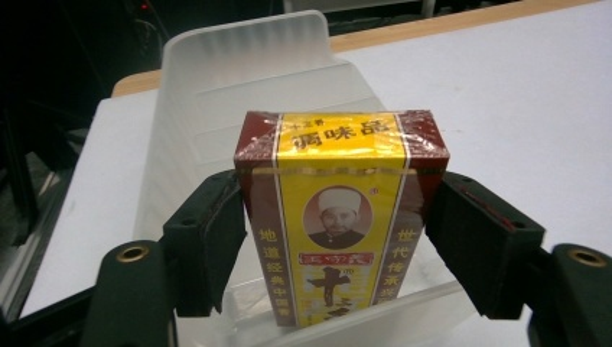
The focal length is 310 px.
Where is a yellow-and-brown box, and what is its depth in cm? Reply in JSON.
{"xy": [341, 171], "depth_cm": 8.4}
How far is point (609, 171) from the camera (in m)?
0.235
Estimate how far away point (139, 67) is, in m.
1.263
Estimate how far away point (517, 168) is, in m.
0.243
